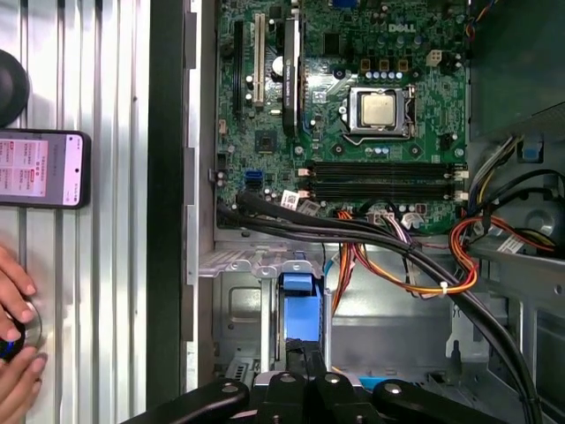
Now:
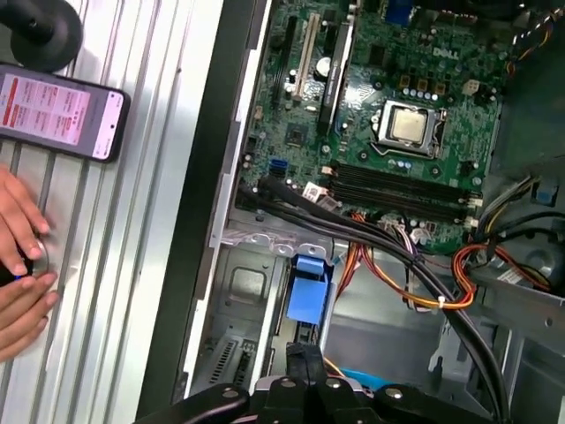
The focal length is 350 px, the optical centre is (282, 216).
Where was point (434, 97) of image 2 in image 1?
[399, 75]
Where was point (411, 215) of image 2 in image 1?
[399, 200]
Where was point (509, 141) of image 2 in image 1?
[484, 105]
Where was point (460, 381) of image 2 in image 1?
[481, 361]
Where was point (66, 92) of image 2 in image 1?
[23, 144]
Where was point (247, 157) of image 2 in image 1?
[220, 175]
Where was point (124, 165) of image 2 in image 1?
[98, 206]
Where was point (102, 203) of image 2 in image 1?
[84, 249]
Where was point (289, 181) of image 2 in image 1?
[267, 191]
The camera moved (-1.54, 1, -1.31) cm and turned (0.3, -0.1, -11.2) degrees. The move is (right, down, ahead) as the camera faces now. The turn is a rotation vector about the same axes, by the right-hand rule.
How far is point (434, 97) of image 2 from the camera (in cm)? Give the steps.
Match in image 1: (399, 75)
Lens distortion: small
Without the rotation = (399, 75) rotated by (-0.3, 0.1, 11.2) degrees = (424, 102)
Parallax in x = 424 - 434 = -10 px
Pixels from centre = 424 - 282 = 142 px
Depth = (focal length * move right - pixels from centre * move ahead) / parallax = (350 * (-1.54) - 142 * (-1.31)) / (-10) = (-539 - (-186.02)) / (-10) = -352.98 / (-10) = 35.3 cm
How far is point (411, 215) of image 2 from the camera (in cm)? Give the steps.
Match in image 1: (399, 200)
Lens distortion: small
Without the rotation = (399, 200) rotated by (-0.3, 0.1, 11.2) degrees = (400, 225)
Parallax in x = 400 - 411 = -11 px
Pixels from centre = 400 - 282 = 118 px
Depth = (focal length * move right - pixels from centre * move ahead) / parallax = (350 * (-1.54) - 118 * (-1.31)) / (-11) = (-539 - (-154.58)) / (-11) = -384.42 / (-11) = 34.9 cm
